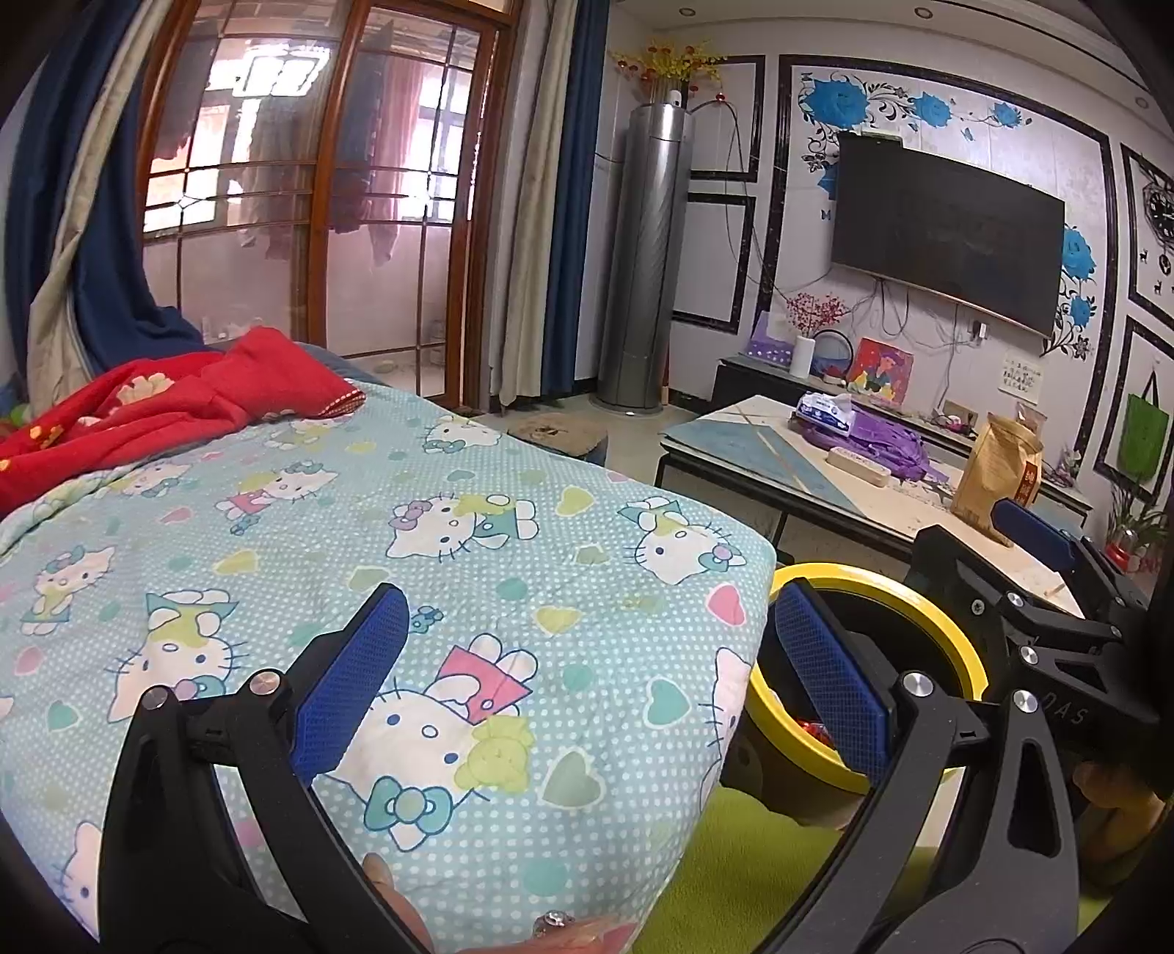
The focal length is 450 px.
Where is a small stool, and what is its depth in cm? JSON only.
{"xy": [569, 435], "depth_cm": 147.1}
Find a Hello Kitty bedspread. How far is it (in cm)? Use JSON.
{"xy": [536, 756], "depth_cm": 17.3}
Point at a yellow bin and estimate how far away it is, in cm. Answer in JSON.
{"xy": [800, 780], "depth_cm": 24.3}
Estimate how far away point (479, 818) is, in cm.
13.9
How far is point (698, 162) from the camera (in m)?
2.174
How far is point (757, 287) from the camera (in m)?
2.231
